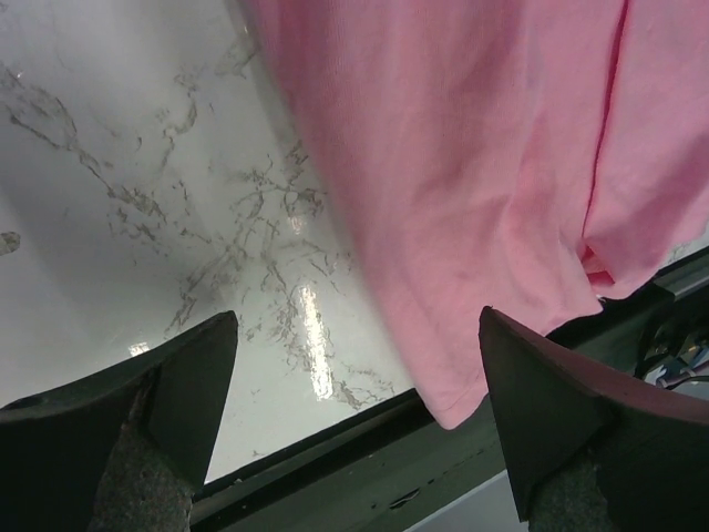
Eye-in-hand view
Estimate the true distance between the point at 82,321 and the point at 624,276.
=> 25.3 centimetres
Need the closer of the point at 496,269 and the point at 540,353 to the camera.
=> the point at 540,353
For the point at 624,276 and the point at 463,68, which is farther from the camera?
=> the point at 624,276
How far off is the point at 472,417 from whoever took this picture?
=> 28.3 centimetres
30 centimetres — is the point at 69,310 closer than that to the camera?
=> yes
